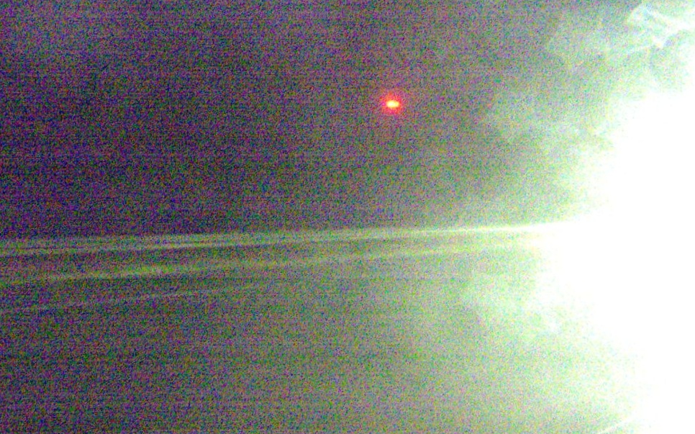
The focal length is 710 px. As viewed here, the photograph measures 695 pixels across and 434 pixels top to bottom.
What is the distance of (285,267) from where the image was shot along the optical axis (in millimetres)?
15641

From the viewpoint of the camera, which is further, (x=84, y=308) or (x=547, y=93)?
(x=547, y=93)

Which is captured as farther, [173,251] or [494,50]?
[494,50]

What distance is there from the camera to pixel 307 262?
16643 millimetres

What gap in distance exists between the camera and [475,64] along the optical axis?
128 ft

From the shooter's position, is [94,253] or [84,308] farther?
[94,253]

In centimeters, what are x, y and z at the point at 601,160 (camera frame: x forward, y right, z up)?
(4906, 1632, 361)

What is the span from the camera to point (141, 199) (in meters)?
20.7

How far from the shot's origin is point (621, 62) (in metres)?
50.6

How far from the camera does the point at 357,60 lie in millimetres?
33100

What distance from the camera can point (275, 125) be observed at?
2669cm

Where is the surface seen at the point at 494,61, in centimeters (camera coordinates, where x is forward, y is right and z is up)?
(3785, 745, 768)

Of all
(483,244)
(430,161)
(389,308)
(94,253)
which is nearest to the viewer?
(389,308)

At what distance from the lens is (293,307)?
9750 millimetres

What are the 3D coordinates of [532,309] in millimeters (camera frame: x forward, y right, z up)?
(10147, 2471, -1206)

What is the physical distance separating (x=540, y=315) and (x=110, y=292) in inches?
246

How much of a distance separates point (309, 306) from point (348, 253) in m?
8.99

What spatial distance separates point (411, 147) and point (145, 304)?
2697cm

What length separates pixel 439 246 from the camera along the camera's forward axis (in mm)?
21884

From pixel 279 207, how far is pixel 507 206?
14.6m

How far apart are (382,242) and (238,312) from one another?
13367 millimetres

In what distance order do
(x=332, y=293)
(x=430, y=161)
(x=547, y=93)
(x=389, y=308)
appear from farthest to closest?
(x=547, y=93), (x=430, y=161), (x=332, y=293), (x=389, y=308)

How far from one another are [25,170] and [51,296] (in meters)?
10.7
